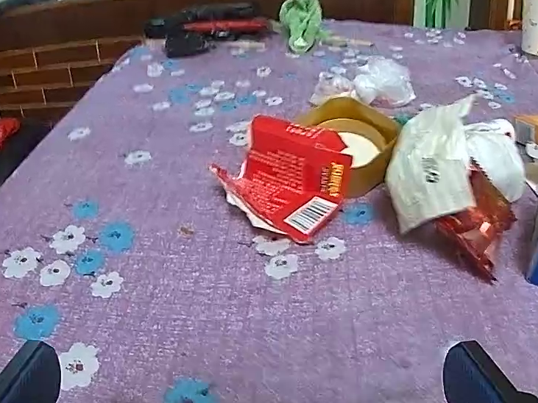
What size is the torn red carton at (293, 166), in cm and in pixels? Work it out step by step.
Real size: about 7.3 cm
Edge pixels: (247, 219), (328, 128)
Apparent size = sqrt((328 - 247)^2 + (219 - 128)^2) = 122 px
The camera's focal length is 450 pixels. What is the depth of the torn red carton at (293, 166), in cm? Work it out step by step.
Distance = focal length * real size / apparent size = 450 * 7.3 / 122 = 26.9 cm
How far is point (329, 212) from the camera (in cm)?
26.0
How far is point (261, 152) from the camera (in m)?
0.287
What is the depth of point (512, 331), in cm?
19.1
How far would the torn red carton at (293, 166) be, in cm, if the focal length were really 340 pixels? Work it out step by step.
Distance = focal length * real size / apparent size = 340 * 7.3 / 122 = 20.3 cm
